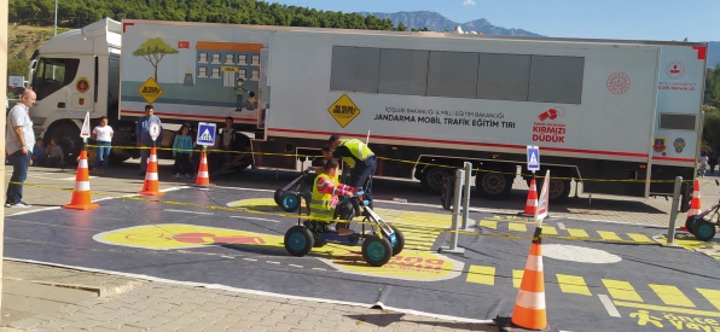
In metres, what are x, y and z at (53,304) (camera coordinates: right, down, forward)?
(-2.56, 1.16, 5.57)

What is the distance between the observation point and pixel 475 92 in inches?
583

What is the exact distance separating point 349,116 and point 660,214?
766 cm

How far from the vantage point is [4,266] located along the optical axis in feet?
22.9

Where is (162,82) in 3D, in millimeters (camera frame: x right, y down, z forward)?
(-5087, -2152, 16994)

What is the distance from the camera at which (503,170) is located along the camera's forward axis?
50.1 ft

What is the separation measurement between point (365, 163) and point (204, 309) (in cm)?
430

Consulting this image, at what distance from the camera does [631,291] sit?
24.4ft

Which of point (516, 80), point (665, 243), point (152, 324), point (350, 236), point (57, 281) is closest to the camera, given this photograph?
point (152, 324)

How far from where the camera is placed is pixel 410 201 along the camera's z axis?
14864 mm

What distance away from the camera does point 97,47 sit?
17.6 m

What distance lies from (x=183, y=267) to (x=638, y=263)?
20.0ft

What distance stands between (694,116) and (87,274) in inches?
500

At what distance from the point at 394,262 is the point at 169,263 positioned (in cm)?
272

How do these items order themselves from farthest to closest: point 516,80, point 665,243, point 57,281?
1. point 516,80
2. point 665,243
3. point 57,281

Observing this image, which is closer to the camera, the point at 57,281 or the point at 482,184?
the point at 57,281

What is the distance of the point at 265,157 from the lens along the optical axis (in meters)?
16.0

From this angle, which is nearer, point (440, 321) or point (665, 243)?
point (440, 321)

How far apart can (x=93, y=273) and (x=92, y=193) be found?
571 centimetres

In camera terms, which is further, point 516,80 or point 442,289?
point 516,80

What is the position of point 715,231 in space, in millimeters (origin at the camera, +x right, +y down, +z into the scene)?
(6170, 1132, 11147)

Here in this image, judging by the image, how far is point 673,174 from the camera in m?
14.3

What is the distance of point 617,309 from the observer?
21.7 feet
